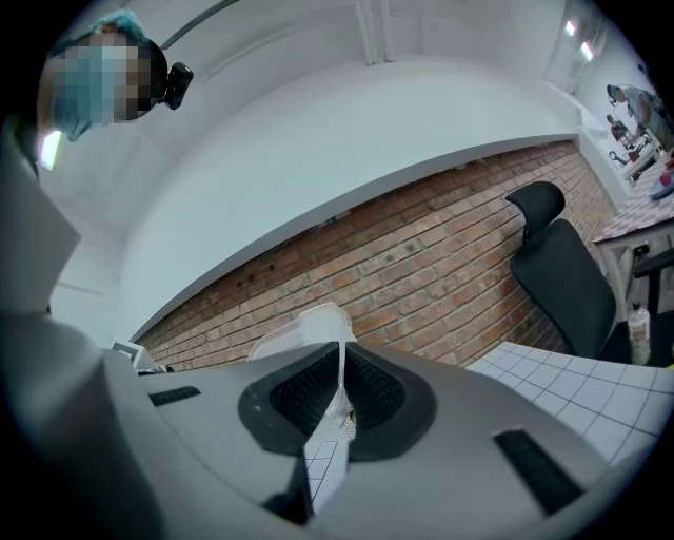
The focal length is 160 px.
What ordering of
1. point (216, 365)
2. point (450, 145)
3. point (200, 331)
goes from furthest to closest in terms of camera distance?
point (200, 331)
point (216, 365)
point (450, 145)

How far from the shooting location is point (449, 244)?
520 mm

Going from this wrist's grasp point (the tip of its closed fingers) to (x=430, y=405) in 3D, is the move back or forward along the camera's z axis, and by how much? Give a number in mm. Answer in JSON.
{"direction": "back", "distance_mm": 65}

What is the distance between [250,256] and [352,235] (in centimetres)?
43.0

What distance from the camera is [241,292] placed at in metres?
0.666

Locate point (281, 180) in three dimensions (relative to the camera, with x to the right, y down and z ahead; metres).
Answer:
(-0.239, -0.349, 0.579)

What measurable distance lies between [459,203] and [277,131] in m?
1.001

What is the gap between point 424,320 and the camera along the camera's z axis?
482 millimetres

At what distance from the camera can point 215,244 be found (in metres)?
0.589

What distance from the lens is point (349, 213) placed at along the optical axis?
24.93 inches

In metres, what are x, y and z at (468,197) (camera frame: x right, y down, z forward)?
(0.539, -0.294, 0.538)

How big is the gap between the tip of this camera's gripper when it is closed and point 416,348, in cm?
49.3

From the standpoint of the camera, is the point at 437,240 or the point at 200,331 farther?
the point at 200,331

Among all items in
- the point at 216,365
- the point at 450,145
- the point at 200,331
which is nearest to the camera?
the point at 450,145

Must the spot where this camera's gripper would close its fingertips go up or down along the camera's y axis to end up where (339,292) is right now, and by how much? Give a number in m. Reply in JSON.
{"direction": "down", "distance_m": 0.039}

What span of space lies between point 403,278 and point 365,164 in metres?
0.430

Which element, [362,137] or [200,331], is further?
[200,331]

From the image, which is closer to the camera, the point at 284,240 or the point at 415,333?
the point at 415,333

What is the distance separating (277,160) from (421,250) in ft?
2.385

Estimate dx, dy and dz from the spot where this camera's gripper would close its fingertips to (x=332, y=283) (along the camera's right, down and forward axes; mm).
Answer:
(-24, 6, 477)

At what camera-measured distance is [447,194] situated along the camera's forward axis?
56.0 cm

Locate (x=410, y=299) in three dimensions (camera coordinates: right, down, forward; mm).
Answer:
(235, 108, 510)

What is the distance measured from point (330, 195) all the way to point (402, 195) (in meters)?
0.312

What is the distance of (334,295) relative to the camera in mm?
571

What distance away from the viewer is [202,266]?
0.581 m

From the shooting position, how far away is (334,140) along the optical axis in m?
0.575

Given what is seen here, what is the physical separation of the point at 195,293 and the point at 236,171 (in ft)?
2.264
